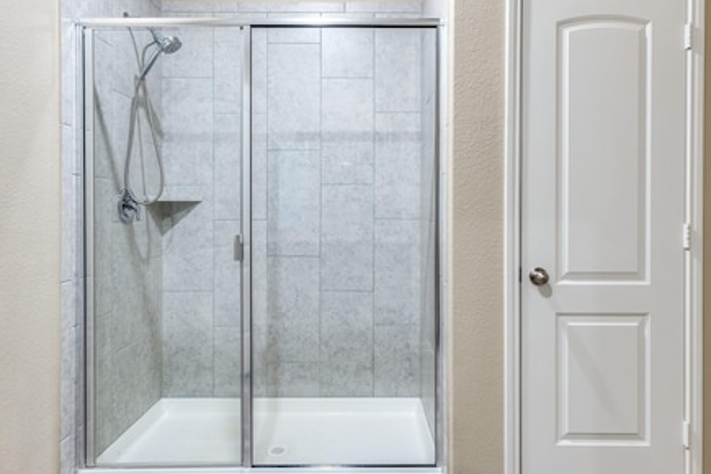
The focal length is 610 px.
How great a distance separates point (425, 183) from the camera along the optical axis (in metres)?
2.73

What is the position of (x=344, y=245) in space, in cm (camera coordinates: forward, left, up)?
(301, 5, -4)

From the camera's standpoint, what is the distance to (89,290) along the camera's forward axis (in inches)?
99.9

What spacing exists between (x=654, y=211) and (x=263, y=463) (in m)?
1.86

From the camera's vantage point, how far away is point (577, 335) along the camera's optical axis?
233cm

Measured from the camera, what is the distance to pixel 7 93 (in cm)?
202

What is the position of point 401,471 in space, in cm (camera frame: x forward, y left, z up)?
(252, -19, -96)

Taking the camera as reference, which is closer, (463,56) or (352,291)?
(463,56)

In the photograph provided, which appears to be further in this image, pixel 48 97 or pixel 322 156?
pixel 322 156

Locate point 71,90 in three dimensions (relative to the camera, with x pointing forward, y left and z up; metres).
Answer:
(2.44, 1.13, 0.58)

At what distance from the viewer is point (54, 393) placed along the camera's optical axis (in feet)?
7.78

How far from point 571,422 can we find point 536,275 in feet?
1.91

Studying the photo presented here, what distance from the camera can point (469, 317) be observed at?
7.66 feet

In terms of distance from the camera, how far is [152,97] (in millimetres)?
2647

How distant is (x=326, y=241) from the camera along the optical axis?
297cm

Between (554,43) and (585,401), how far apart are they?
1369 millimetres

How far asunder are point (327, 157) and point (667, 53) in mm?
1505

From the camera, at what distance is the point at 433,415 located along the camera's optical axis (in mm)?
2614

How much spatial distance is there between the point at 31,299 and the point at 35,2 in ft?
3.48

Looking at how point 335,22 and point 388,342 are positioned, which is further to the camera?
point 388,342

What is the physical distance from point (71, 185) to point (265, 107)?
0.85 meters
